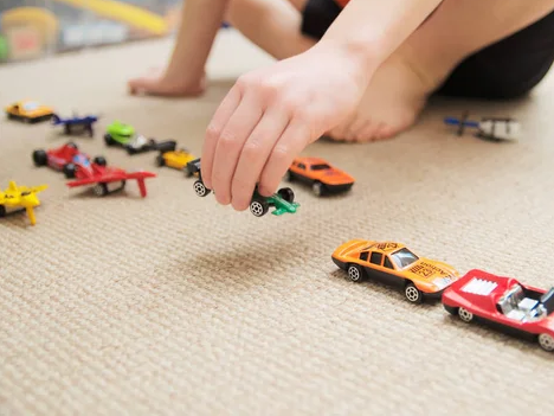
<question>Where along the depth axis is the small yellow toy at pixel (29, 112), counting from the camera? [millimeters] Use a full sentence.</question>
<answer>In camera coordinates, the small yellow toy at pixel (29, 112) has a depth of 1147 mm.</answer>
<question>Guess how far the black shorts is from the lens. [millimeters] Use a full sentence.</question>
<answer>The z-distance from the camera to the black shorts is 1133 mm.</answer>
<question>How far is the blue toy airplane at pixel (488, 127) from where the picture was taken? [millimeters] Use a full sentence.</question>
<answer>In camera coordinates, the blue toy airplane at pixel (488, 127) has a depth of 1067 mm.</answer>
